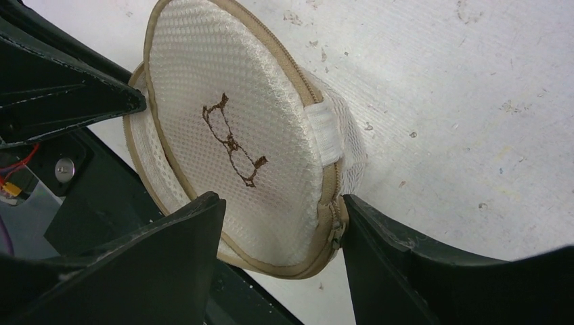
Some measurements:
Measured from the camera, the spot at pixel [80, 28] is 357 millimetres away.
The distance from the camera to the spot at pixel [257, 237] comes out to 171 millimetres.
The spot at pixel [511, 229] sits 226 millimetres from the camera.
